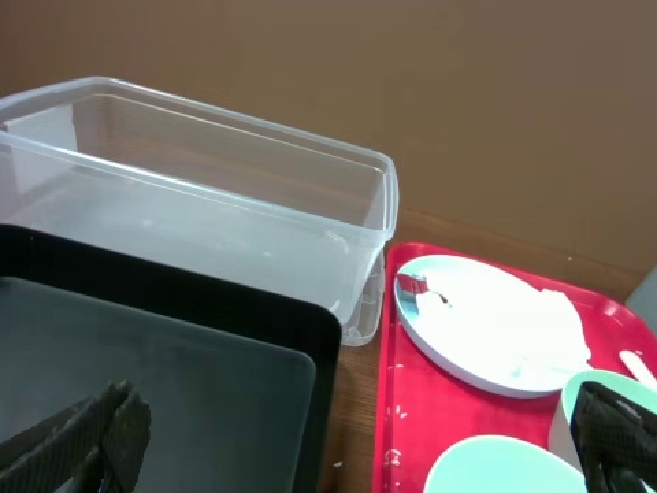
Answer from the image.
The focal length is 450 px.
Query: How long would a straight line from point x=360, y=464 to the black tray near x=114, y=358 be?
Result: 17.3 centimetres
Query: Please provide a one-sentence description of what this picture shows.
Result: The picture shows a robot gripper's view of a wooden surface holding several containers and used tableware against a plain brown background.
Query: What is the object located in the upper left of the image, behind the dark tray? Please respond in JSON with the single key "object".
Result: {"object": "clear plastic container"}
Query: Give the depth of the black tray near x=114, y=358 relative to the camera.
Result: 29.8 centimetres
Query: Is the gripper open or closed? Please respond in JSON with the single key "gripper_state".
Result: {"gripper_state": "open"}
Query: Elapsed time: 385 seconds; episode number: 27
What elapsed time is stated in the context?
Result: The stated elapsed time is 385 seconds.
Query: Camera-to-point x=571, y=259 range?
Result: 60.6 centimetres
